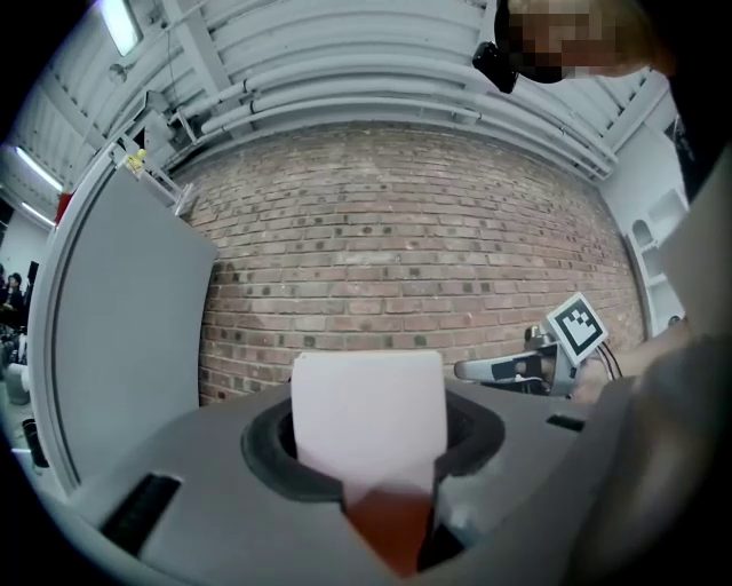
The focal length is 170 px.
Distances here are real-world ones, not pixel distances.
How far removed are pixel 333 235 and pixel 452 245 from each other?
465 mm

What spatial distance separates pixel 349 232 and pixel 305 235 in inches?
6.88

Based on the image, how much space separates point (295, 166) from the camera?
30.15 inches

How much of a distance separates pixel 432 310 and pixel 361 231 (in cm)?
39.2

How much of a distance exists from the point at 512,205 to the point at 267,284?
1.22 metres

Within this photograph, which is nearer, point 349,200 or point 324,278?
point 324,278

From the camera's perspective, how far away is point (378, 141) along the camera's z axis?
2.670 feet

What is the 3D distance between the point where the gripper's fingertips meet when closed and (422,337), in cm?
47.3

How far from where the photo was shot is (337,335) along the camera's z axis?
54.7 cm

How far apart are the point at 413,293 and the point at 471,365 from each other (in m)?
0.43

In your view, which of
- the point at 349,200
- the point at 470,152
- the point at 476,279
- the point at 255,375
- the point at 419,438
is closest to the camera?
the point at 419,438

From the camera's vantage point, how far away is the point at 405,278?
1.948ft

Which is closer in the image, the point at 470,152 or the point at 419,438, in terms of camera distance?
the point at 419,438

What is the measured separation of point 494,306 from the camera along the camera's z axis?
562mm

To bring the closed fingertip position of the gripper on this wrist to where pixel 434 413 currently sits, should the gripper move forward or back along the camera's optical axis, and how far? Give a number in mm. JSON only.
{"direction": "back", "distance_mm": 38}

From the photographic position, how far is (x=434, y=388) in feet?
0.25

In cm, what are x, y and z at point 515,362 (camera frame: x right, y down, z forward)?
(15.3, 7.5, 14.1)

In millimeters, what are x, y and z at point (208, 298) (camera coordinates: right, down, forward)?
(-684, 31, 584)

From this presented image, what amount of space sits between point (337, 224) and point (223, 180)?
0.90 m

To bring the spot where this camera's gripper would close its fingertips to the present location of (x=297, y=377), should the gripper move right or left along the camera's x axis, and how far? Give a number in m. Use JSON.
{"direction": "left", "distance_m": 0.043}

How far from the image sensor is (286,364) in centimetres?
52.2

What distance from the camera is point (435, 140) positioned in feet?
2.72

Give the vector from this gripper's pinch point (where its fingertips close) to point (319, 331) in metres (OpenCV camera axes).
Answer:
(-0.170, 0.080, 0.441)

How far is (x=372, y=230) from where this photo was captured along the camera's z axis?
0.65 m

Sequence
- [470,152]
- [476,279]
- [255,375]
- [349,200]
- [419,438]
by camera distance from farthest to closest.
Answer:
[470,152], [349,200], [476,279], [255,375], [419,438]

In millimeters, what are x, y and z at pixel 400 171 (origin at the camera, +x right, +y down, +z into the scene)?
(157, -586, 737)

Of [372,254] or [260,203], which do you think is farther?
[260,203]
